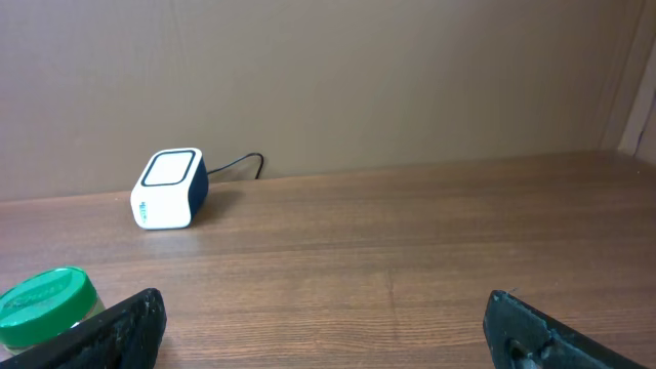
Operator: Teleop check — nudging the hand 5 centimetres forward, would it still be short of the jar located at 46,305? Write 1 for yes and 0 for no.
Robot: 1
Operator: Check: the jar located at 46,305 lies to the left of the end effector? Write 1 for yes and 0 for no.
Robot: 1
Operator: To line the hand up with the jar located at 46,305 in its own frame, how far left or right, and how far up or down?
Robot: 19.0 centimetres left; 9.8 centimetres down
